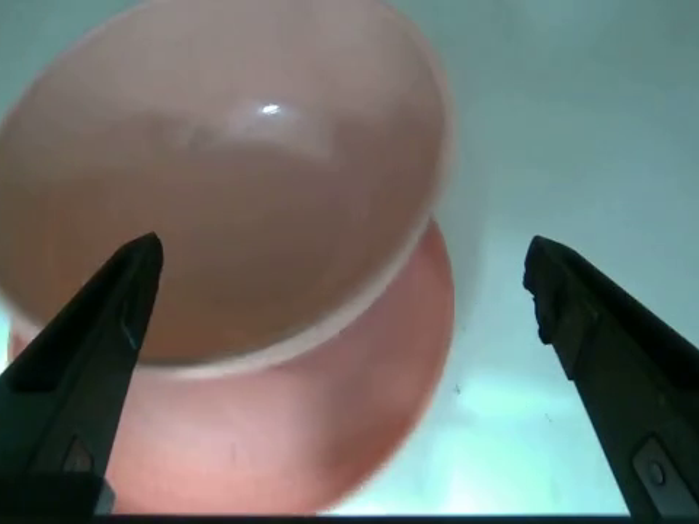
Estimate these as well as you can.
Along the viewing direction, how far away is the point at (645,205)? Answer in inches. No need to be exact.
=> Roughly 7 in from the viewpoint.
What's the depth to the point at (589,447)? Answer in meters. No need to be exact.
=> 0.15 m or so.
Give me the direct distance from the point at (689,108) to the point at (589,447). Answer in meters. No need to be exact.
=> It's about 0.13 m.
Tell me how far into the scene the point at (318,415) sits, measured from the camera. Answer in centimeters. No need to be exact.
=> Depth: 15 cm.
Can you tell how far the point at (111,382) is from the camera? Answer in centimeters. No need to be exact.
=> 9 cm, roughly.
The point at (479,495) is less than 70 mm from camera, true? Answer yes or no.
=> no
